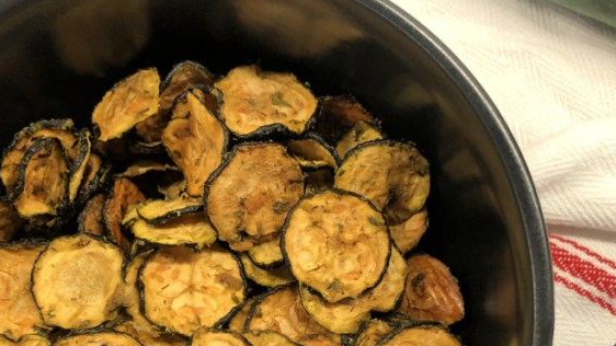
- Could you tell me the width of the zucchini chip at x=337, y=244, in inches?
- 1.1 in
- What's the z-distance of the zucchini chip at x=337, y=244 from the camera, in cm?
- 33.4 cm
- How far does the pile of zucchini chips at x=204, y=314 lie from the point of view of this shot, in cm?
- 34.3 cm
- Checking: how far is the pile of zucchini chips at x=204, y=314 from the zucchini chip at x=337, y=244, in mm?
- 40 mm
